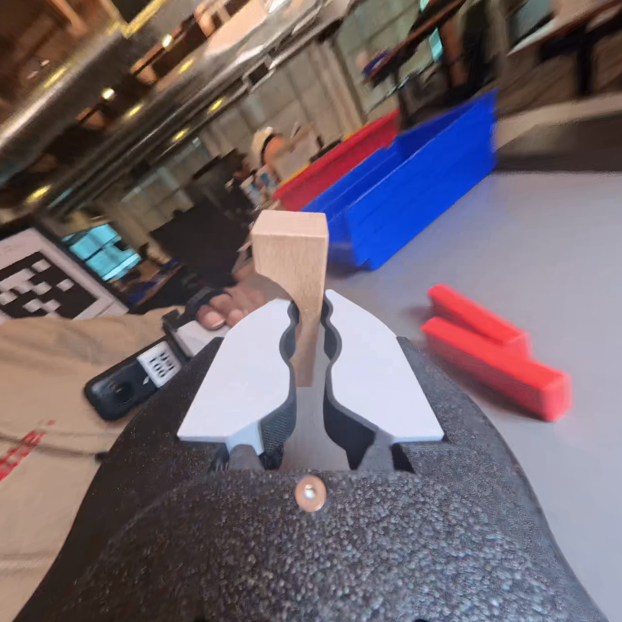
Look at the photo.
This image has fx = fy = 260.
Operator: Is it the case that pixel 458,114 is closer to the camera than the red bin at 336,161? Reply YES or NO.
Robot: YES
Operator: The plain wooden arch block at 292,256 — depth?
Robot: Depth: 10.3 cm.
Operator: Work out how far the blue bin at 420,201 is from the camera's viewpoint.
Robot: 37.5 cm, roughly.
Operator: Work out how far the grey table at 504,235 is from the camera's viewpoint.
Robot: Roughly 28.6 cm.
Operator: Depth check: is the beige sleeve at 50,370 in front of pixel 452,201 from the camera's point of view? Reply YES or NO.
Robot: YES
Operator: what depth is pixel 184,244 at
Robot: Close to 113.5 cm.
